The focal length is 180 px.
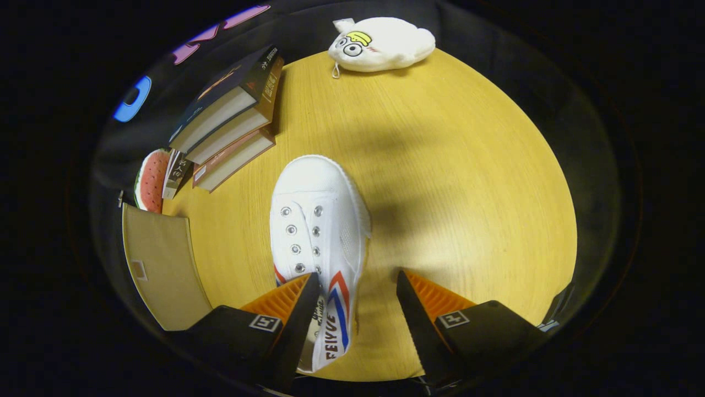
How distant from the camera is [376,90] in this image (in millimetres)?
219

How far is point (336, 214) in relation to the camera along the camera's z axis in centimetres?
14.6

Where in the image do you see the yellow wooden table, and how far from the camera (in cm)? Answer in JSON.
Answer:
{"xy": [440, 165], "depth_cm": 16.9}

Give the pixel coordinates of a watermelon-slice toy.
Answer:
(150, 178)

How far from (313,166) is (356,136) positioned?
0.080m

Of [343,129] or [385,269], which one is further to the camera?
[343,129]

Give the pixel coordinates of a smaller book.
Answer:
(176,173)

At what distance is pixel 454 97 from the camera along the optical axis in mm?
181

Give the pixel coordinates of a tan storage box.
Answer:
(162, 264)

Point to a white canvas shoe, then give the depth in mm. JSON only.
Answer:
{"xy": [319, 231], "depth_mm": 146}

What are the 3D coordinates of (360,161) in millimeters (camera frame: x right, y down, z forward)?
(3, -56, 193)

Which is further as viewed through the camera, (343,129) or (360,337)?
(343,129)

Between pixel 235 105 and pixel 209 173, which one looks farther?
pixel 209 173

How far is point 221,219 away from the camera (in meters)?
0.235

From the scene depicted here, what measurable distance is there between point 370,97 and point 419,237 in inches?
8.85

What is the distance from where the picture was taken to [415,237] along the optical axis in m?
0.160

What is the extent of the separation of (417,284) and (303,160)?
0.517 feet

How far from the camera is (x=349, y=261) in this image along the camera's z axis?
13.9 centimetres

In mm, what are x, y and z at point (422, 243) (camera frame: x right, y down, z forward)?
(59, 41, 157)

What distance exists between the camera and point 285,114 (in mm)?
250

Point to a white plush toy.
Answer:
[380,44]

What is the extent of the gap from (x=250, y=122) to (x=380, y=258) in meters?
0.244

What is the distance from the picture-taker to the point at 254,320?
62 mm
